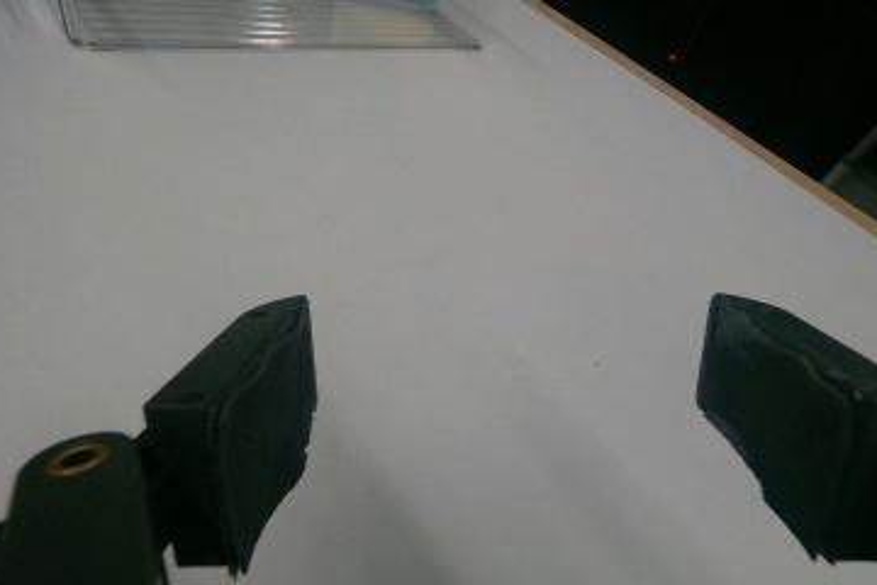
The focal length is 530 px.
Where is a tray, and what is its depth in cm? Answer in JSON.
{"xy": [261, 25], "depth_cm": 30.3}
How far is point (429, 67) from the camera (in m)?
0.333
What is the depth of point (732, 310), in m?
0.086
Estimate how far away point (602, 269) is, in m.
0.238
